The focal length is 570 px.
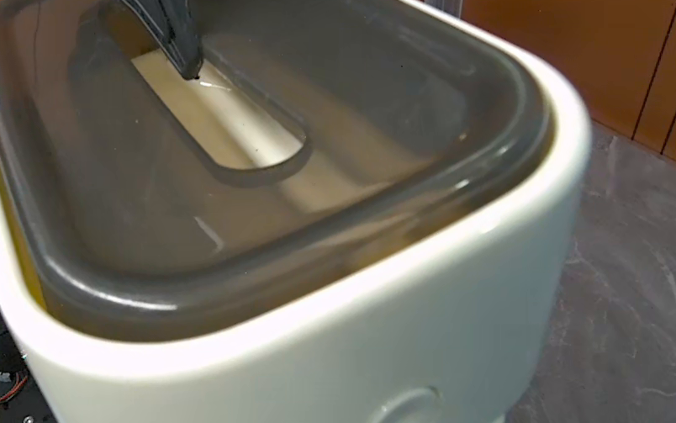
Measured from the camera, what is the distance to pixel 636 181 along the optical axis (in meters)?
0.76

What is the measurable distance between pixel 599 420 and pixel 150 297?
1.703 feet

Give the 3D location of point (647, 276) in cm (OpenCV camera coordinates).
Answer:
(28.2, 6.0, 64.7)

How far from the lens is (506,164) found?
0.330 feet

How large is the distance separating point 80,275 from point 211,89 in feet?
0.29

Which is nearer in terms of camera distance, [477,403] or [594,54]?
[477,403]

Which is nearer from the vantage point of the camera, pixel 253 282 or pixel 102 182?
pixel 253 282

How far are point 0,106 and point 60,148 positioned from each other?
0.085 feet

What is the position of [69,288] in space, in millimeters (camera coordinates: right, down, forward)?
(-41, 11, 79)

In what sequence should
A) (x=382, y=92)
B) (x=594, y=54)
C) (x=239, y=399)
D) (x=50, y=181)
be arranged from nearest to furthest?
1. (x=239, y=399)
2. (x=50, y=181)
3. (x=382, y=92)
4. (x=594, y=54)

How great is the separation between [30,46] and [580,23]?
818 millimetres

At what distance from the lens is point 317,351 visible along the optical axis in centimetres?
8.4

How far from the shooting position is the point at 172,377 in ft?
0.24

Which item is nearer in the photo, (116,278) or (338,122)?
(116,278)

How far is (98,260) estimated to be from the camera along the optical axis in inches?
3.36

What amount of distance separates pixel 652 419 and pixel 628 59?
448mm

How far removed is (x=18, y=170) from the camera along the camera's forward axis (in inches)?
4.01

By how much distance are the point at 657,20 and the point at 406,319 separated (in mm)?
792

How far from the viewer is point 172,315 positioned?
0.08m

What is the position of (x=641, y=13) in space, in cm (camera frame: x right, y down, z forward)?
(33.4, -21.3, 78.5)

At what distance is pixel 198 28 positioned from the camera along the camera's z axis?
0.552 ft

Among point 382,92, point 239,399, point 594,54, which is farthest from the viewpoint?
point 594,54

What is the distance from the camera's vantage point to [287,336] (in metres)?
0.08
